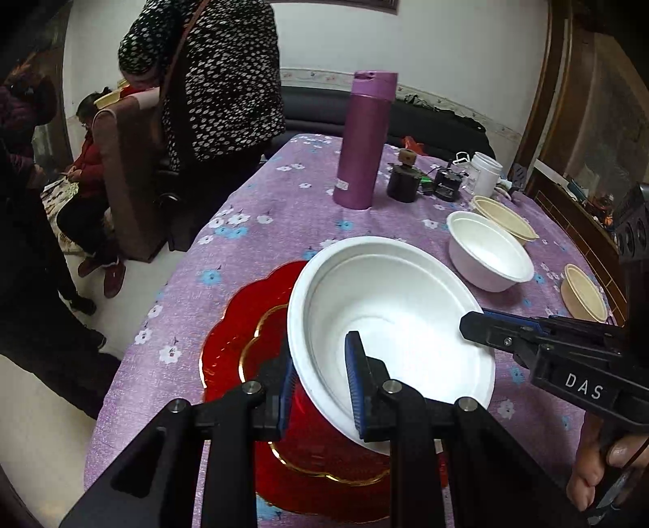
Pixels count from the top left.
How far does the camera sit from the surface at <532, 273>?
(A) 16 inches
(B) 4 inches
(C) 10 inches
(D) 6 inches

(C) 10 inches

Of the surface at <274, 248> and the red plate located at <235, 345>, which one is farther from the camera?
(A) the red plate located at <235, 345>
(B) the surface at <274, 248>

(B) the surface at <274, 248>

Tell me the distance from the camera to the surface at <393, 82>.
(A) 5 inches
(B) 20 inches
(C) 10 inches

(C) 10 inches

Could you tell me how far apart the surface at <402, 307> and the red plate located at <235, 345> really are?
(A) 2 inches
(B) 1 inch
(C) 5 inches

(C) 5 inches

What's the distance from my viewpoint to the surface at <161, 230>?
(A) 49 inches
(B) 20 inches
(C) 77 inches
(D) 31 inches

(A) 49 inches

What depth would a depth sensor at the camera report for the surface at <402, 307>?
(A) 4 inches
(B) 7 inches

(B) 7 inches

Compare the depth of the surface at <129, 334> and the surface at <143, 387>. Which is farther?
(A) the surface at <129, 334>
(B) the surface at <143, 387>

(A) the surface at <129, 334>

